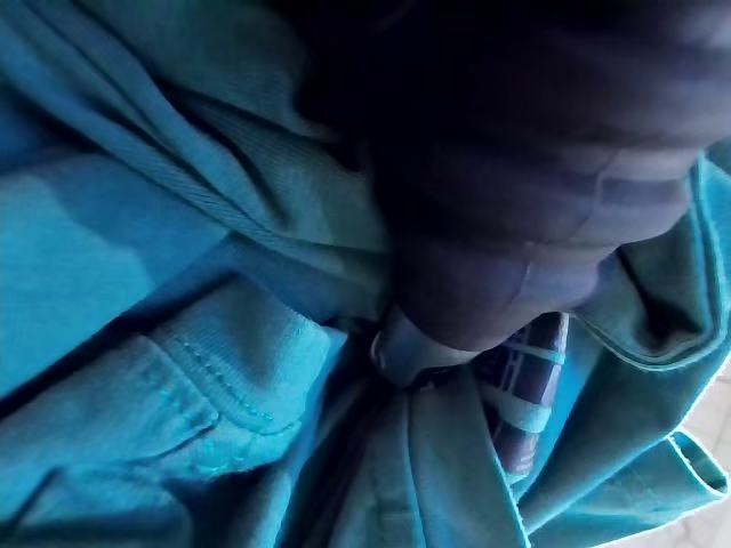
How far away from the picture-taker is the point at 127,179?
0.061 m

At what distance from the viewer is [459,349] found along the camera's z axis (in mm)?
82

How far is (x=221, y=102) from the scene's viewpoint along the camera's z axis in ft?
0.201

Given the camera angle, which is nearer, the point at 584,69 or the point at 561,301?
the point at 584,69

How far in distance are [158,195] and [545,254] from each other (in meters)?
0.074

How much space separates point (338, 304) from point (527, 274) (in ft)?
0.139

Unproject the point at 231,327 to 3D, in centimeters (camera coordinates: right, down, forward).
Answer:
(-2.8, 0.8, 6.8)

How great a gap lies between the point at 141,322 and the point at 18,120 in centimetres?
3.9

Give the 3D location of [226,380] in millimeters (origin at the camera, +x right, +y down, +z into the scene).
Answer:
(-29, 18, 66)

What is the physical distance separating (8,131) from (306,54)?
2.05 inches

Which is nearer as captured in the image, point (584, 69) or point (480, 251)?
point (584, 69)

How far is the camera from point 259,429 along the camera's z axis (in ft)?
0.235

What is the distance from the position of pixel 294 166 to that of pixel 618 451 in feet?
0.336

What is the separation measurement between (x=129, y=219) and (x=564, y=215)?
0.077 metres

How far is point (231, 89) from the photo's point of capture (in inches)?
2.39

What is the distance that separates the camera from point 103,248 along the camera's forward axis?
61 millimetres

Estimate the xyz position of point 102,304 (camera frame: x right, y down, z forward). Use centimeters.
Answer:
(-4.9, 0.3, 6.2)

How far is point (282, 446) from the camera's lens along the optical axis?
78mm

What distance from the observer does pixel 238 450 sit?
71 millimetres

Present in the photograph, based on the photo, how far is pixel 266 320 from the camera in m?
0.070
